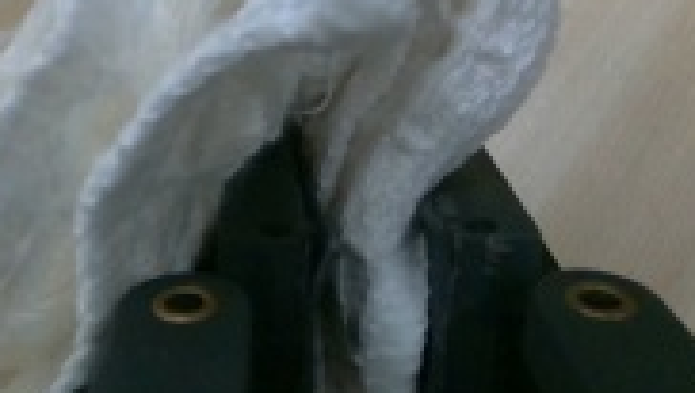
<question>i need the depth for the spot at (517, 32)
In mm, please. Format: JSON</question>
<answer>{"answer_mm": 82}</answer>
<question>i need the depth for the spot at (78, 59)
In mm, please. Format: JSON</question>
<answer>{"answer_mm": 87}</answer>
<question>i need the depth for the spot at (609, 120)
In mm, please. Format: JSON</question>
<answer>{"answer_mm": 178}</answer>
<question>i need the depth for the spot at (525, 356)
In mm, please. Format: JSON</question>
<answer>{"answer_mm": 73}</answer>
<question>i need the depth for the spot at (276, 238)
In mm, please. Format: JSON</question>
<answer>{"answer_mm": 78}</answer>
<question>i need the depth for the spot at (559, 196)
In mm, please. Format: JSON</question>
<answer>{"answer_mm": 171}</answer>
